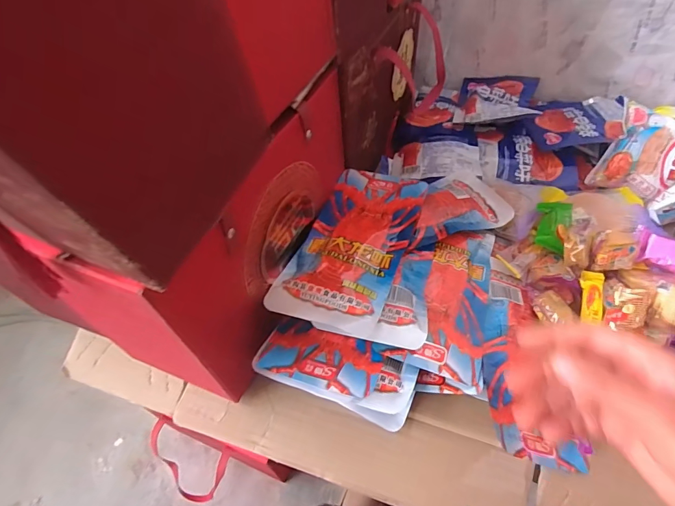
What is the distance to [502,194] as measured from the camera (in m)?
0.455

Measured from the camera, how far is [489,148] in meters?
0.531

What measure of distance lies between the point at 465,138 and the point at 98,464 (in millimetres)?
901

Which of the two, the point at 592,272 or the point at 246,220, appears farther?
the point at 592,272

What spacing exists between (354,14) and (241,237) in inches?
9.02

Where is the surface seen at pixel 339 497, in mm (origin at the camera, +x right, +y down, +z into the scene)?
(5, 449, 736)

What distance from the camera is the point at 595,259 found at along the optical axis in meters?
0.397

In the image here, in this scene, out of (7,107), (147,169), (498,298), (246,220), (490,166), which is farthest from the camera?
(490,166)

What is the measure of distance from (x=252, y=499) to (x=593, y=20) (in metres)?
0.948

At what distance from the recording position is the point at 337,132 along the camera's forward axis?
0.406m

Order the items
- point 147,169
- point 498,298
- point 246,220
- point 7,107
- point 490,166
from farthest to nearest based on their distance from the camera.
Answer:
point 490,166
point 498,298
point 246,220
point 147,169
point 7,107

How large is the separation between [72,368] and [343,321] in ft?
1.018

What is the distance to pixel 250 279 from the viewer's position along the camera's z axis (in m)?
0.330

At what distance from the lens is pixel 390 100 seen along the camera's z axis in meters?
0.526

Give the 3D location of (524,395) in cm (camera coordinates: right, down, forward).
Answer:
(12.3, 9.3, 25.0)

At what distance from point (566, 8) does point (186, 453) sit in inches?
37.57

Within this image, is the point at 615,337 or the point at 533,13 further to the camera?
the point at 533,13

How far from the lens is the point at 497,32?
0.582m

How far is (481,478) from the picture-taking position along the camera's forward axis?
330 millimetres

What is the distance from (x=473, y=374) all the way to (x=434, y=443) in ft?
0.237

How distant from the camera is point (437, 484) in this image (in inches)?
13.05

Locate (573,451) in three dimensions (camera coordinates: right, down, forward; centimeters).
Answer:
(20.6, 17.4, 32.9)
